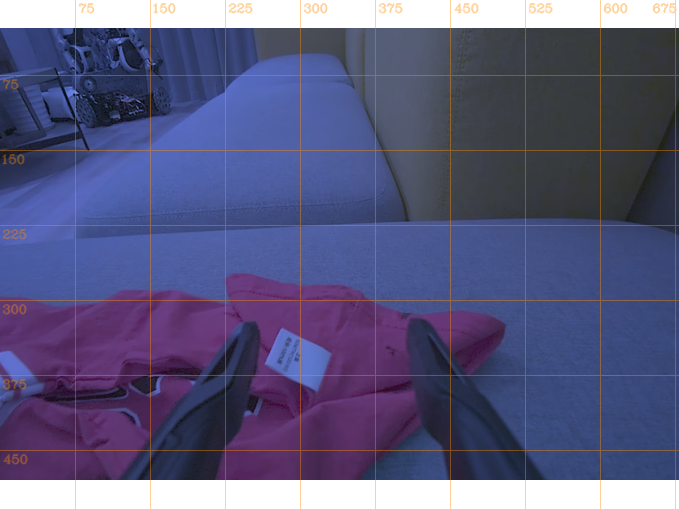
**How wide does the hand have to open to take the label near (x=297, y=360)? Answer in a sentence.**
Measured across, the label near (x=297, y=360) comes to 1.2 inches.

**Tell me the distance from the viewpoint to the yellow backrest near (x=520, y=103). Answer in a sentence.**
The range from the camera to the yellow backrest near (x=520, y=103) is 16.7 inches.

